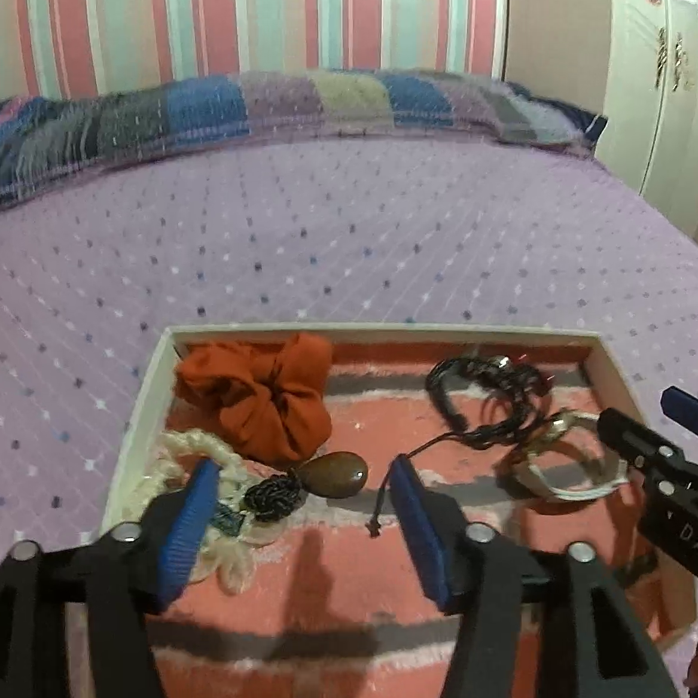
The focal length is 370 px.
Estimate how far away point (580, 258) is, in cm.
36.1
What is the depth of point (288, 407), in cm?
18.7
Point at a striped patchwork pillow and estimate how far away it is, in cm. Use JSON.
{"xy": [211, 121], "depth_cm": 62.3}
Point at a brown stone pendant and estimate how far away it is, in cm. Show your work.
Pixel: (337, 475)
Endpoints: (325, 454), (342, 499)
Size in pixels = √((342 - 325)² + (499 - 454)²) = 48 px
Real size ≈ 2.6 cm
Depth = focal length · real size / size in pixels = 370 · 2.6 / 48 = 20.0 cm
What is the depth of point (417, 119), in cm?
68.7
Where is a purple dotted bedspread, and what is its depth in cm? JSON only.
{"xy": [301, 241], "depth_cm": 36.3}
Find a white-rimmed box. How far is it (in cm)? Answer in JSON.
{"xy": [145, 414], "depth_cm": 19.4}
